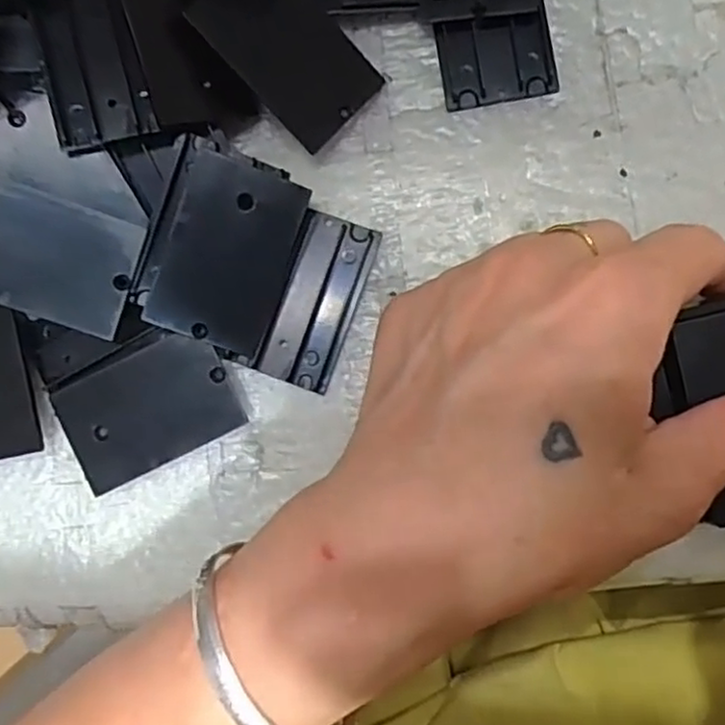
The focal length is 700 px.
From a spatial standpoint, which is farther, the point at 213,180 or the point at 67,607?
the point at 67,607

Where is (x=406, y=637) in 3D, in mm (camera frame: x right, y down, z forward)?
(9, 55, 140)

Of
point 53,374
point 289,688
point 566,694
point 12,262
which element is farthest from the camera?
point 566,694

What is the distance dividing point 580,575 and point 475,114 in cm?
14.8

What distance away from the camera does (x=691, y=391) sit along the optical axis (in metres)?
0.185

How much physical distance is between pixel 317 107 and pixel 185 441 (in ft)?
0.373

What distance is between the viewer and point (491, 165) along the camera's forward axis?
0.223 meters

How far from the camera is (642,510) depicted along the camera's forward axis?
0.486 ft

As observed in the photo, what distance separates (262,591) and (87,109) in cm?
15.0

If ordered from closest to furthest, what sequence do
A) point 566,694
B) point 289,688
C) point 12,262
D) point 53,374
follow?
1. point 289,688
2. point 12,262
3. point 53,374
4. point 566,694

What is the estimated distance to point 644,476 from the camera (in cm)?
14.9

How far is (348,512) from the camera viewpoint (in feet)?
0.500

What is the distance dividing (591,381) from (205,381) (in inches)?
4.83

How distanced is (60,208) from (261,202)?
6.0cm

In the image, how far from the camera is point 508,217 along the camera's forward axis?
0.223m

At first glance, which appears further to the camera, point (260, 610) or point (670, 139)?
point (670, 139)

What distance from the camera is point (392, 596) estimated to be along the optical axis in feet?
0.463

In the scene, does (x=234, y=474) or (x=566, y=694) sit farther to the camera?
(x=566, y=694)

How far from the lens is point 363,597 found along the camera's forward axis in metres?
0.142

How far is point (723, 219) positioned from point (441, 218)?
0.287ft

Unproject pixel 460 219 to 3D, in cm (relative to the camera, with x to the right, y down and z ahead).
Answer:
(3.1, -4.6, 22.4)

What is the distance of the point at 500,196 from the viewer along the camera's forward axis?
0.731 feet

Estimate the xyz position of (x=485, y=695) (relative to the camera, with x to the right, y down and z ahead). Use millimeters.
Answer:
(45, 123, 256)
